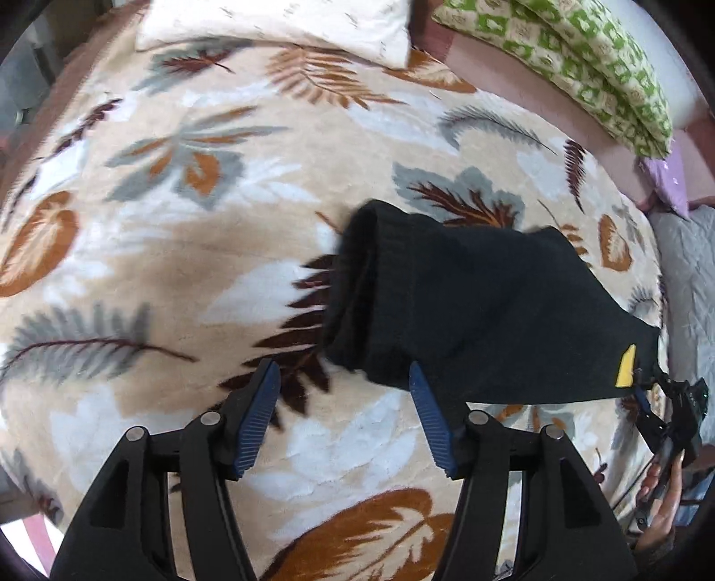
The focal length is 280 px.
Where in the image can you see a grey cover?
[688, 277]

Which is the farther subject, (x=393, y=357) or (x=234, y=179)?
(x=234, y=179)

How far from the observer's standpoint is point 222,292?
0.16 metres

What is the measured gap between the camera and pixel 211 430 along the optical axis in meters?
0.07

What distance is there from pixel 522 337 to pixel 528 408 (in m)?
0.07

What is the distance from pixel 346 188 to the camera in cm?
20.1

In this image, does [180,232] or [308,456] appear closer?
[308,456]

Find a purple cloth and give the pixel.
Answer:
(666, 178)

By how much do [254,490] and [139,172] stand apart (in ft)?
0.84

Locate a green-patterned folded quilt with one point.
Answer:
[576, 58]

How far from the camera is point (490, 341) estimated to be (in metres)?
0.16

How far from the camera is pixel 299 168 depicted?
0.649 feet

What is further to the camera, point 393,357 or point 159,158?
point 159,158

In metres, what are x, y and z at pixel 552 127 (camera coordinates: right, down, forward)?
(0.385, -0.305, 0.327)

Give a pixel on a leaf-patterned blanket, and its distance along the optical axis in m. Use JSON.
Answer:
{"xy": [187, 250], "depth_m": 0.161}

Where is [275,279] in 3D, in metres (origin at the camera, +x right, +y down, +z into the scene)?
(-0.043, -0.008, 0.167)

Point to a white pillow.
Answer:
(286, 22)

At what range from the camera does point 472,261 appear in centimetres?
16.3

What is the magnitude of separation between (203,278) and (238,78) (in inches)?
9.64

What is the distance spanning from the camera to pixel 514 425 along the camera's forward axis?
0.17 metres

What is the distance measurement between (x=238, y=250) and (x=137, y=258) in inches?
3.03

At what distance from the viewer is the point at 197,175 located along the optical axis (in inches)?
7.06
